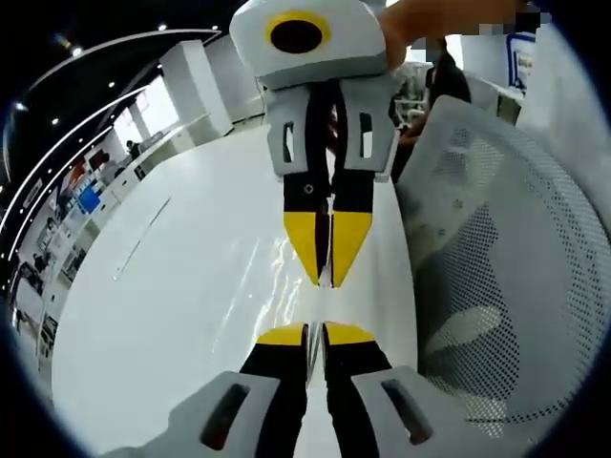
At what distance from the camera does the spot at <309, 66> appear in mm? 83 millimetres.
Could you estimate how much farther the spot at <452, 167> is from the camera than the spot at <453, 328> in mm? 45 millimetres.
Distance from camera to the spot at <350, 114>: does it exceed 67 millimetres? Yes.
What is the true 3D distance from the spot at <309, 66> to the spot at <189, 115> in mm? 5240 millimetres.
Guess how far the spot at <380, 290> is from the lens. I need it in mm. 197 millimetres.
